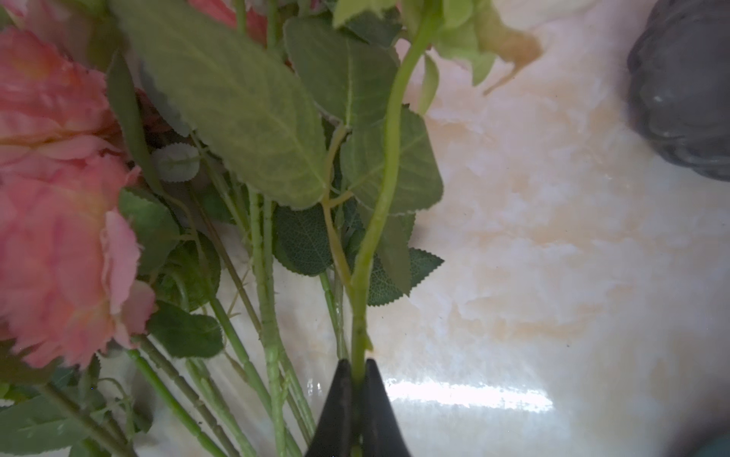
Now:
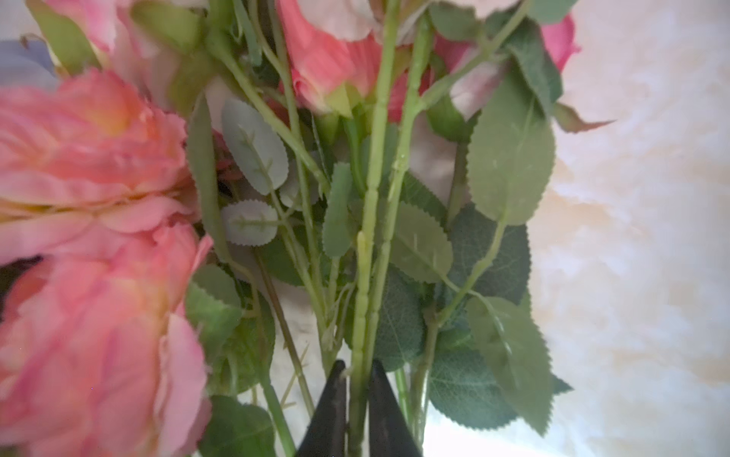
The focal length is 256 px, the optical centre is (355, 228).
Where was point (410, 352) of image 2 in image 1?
[327, 256]
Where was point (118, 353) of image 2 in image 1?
[64, 234]
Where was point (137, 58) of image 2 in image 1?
[51, 21]
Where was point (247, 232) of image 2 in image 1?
[175, 170]
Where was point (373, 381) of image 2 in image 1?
on the gripper
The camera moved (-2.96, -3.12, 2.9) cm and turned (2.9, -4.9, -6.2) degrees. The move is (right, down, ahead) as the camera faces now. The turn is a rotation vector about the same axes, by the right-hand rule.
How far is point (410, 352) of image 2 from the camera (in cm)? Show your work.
Same point in image 1: (327, 256)
Lens distortion: small, but non-square pixels can throw off triangulation
Depth ≈ 11.1 cm
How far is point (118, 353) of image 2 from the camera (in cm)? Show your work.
Same point in image 1: (64, 234)
Lens distortion: small, but non-square pixels can throw off triangulation
Depth ≈ 6.0 cm
